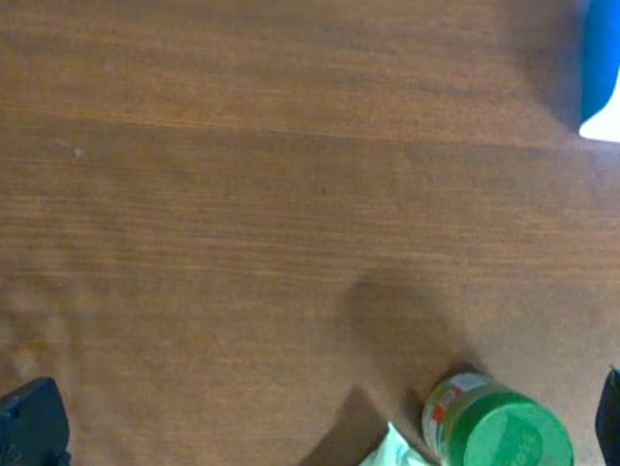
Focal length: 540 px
The gripper needs to line up with the jar; what side-to-side move does that take? Answer in cm. No need to be exact. Reply in plain English. Around 9 centimeters to the right.
What distance along the pointing axis separates the jaws from the jar? Answer in cm. No need to be exact. Reply in plain English. Around 15 centimeters forward.
